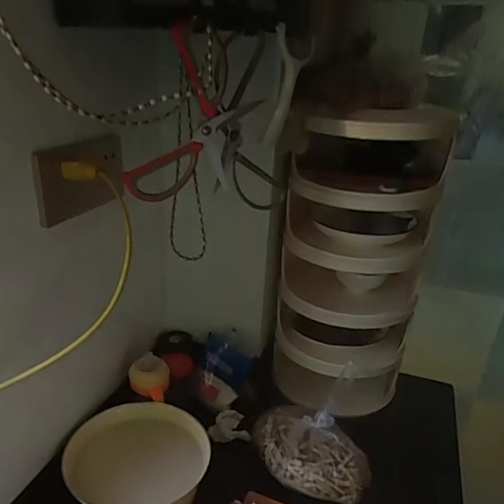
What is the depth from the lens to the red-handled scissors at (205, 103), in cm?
56.1
